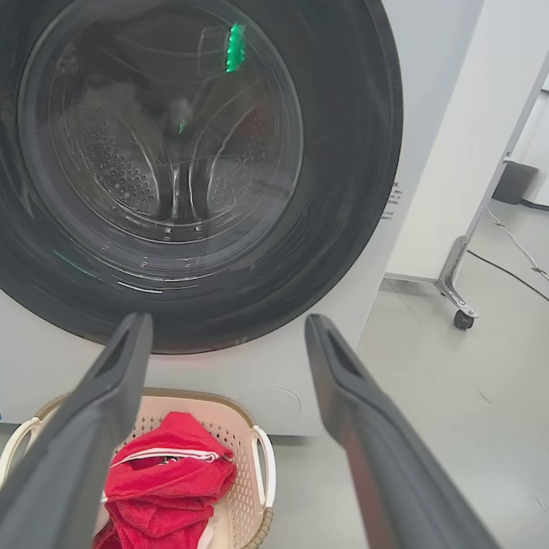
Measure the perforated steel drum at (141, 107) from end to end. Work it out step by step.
Actual size ≈ 29.6 cm
Edges: (55, 17), (263, 235)
Size in pixels = √((263 - 55)² + (235 - 17)²) = 301 px
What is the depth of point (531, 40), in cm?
87.4
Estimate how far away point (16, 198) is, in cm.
40.8
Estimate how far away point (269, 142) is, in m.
0.418
